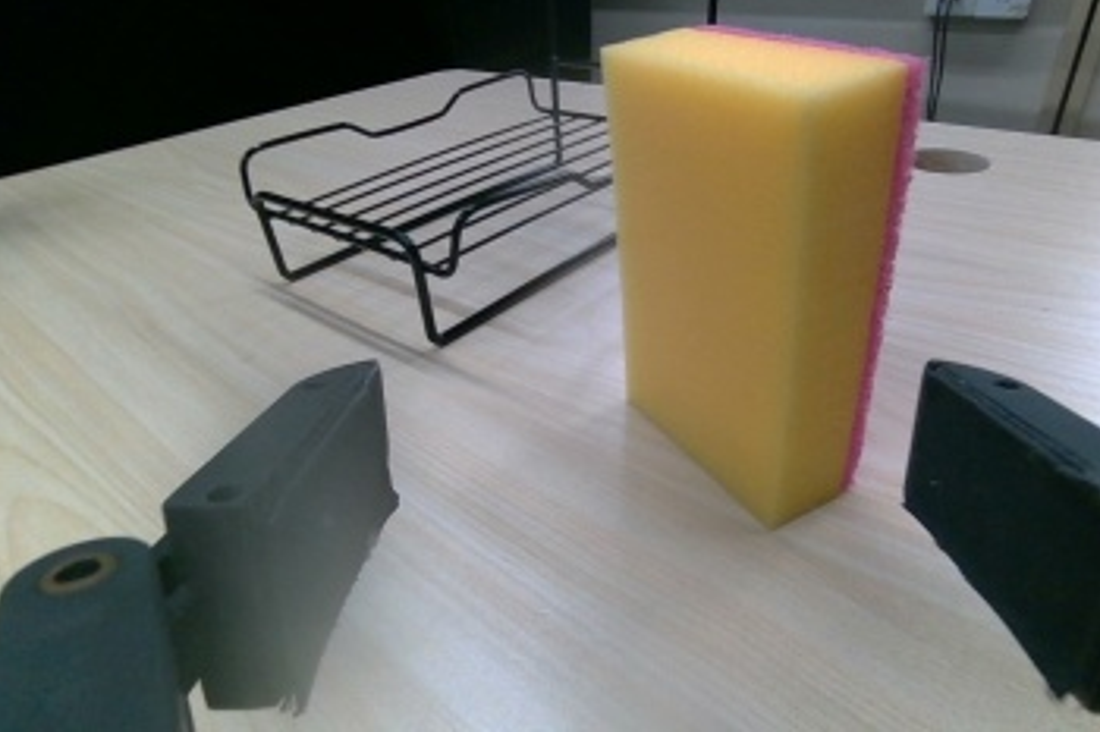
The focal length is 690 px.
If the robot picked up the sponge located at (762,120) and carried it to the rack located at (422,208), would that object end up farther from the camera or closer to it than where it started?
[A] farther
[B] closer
[A] farther

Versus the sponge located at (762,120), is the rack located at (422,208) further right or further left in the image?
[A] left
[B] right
[A] left

